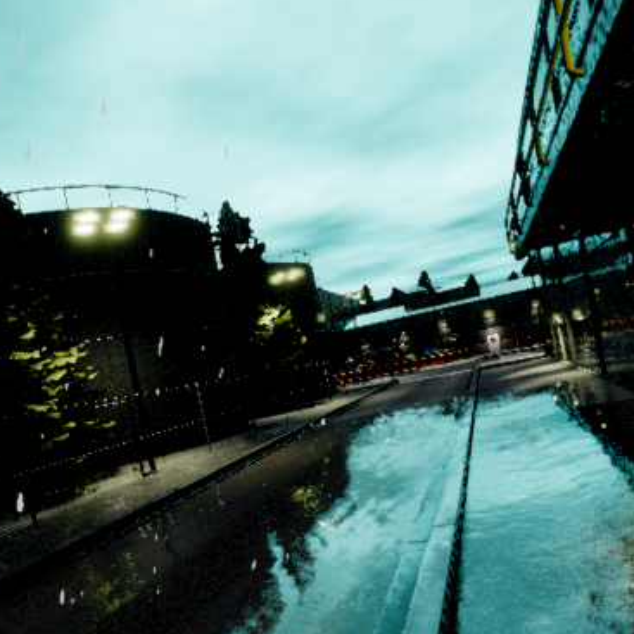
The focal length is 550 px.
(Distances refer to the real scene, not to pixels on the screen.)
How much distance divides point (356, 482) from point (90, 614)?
23.6 feet

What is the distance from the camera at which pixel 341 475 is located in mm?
14079

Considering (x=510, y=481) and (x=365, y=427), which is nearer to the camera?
(x=510, y=481)

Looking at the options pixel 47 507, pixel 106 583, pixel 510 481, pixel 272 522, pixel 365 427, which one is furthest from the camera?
pixel 365 427

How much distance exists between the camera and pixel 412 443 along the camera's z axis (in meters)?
17.3

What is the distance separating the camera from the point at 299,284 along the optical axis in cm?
5009

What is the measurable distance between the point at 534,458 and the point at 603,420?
2928 millimetres

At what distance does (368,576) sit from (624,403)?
12.9 metres

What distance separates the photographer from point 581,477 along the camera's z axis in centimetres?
1042

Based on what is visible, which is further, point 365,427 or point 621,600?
point 365,427

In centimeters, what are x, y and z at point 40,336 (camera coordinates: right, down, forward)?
(-1139, 84, 2160)

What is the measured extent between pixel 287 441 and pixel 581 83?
18.7 meters

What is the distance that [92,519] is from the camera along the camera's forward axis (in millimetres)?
14223

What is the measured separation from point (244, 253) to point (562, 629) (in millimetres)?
38209

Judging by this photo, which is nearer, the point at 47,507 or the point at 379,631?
the point at 379,631

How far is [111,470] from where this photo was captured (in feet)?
73.6

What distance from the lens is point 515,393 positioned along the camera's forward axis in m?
27.4

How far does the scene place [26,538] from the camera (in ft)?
41.1

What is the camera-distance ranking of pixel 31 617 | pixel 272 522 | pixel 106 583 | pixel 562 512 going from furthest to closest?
1. pixel 272 522
2. pixel 562 512
3. pixel 106 583
4. pixel 31 617

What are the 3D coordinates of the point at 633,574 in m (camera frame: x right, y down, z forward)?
(3.50, 2.93, 6.29)

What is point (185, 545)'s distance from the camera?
9914 mm

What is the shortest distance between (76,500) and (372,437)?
34.5ft

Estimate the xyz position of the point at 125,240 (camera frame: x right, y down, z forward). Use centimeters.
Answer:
(-944, -353, 2681)
